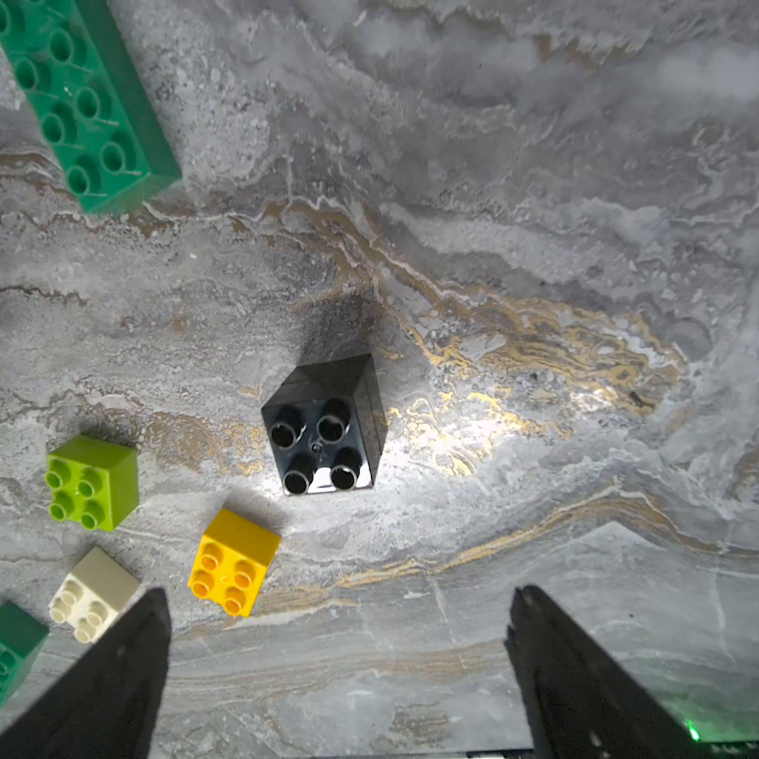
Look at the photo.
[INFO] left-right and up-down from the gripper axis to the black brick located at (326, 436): left: 0.3 in and up: 0.5 in
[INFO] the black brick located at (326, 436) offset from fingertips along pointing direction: 1.8 in
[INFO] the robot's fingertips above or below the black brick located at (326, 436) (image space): below
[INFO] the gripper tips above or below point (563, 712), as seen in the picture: above
